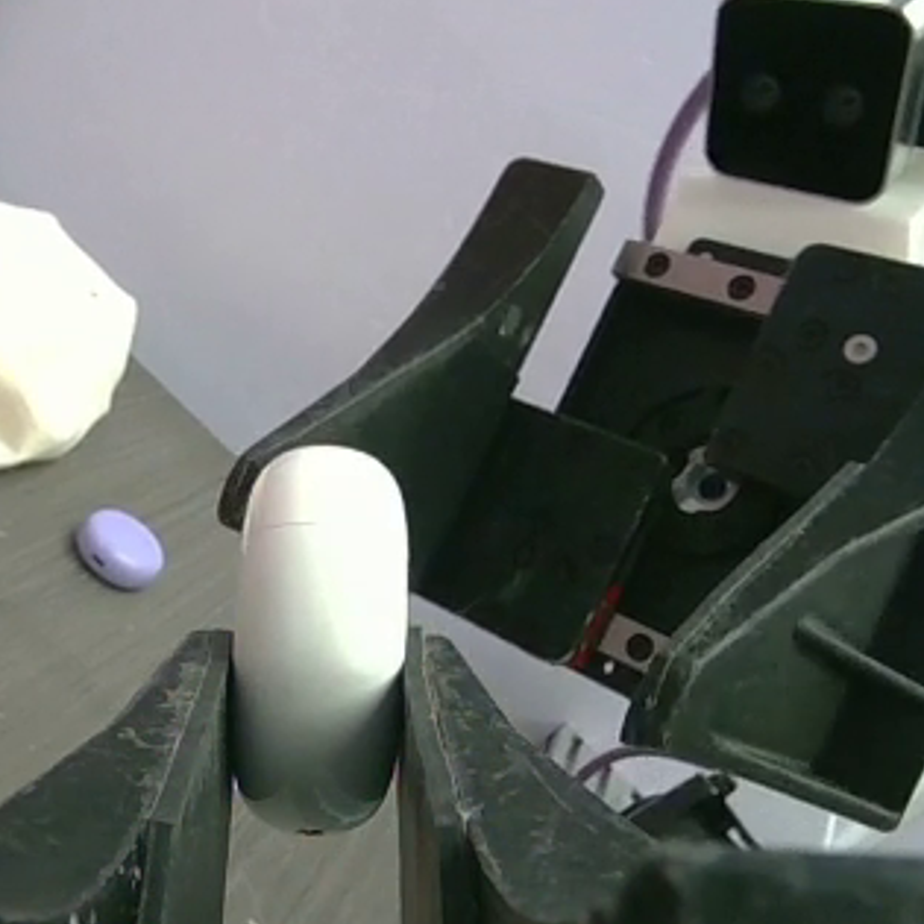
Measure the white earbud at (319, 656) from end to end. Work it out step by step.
Actual span ≈ 4.5 cm
Endpoints: (319, 447), (319, 831)
Span in pixels = 831 - 447 = 384 px
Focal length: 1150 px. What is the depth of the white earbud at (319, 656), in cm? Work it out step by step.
Depth = focal length × actual span / span in pixels = 1150 × 4.5 / 384 = 13.5 cm
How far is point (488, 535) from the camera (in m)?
0.251
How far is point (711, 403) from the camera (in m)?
0.248
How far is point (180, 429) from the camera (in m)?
0.810
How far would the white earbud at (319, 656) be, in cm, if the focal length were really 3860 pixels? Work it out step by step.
Depth = focal length × actual span / span in pixels = 3860 × 4.5 / 384 = 45.2 cm
